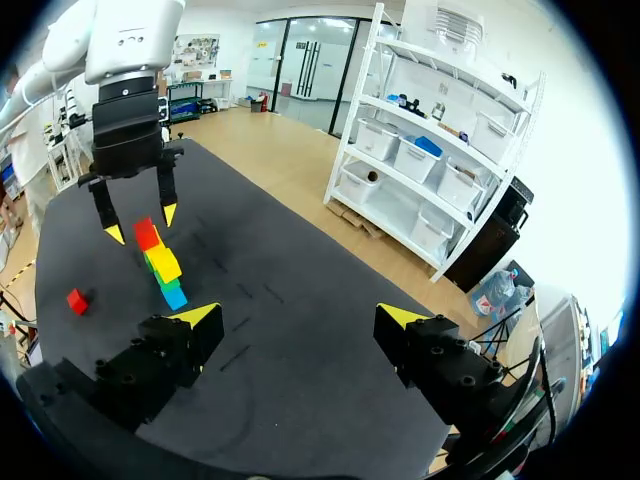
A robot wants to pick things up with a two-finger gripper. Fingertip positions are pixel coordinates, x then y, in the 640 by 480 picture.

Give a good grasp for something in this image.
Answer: [[137, 257], [167, 233]]

